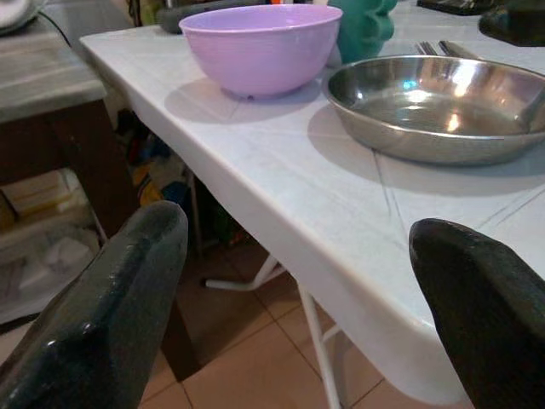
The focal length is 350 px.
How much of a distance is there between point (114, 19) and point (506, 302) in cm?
111.9

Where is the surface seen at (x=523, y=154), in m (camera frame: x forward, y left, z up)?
(0.228, -0.163, 0.032)

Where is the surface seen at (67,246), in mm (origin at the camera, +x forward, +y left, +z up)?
(812, 494, -104)

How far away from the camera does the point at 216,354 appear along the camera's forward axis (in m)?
0.856

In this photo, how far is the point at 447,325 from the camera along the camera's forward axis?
0.081 metres

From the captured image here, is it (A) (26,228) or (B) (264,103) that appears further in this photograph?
(A) (26,228)

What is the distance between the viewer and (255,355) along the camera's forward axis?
0.851 m

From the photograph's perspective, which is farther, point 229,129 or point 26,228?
point 26,228

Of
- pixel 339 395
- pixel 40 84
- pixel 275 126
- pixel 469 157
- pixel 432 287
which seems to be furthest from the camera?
pixel 339 395

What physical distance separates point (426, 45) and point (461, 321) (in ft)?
1.200

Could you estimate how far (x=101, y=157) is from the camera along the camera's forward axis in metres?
0.434

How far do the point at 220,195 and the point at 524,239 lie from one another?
0.191 metres

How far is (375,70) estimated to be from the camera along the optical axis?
0.292 metres

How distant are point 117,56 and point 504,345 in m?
0.554

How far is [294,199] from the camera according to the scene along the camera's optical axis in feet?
0.650

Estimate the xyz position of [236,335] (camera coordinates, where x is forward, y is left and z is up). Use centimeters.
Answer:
(89.1, 10.4, -34.2)

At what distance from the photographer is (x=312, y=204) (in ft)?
0.633

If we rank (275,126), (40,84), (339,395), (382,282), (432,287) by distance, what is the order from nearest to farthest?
(432,287), (382,282), (275,126), (40,84), (339,395)

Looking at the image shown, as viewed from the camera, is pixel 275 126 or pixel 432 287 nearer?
pixel 432 287

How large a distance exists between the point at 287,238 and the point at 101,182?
353 mm

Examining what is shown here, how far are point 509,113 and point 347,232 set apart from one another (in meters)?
0.166

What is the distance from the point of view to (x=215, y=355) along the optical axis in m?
0.852

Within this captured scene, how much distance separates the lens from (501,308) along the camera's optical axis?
6.3cm
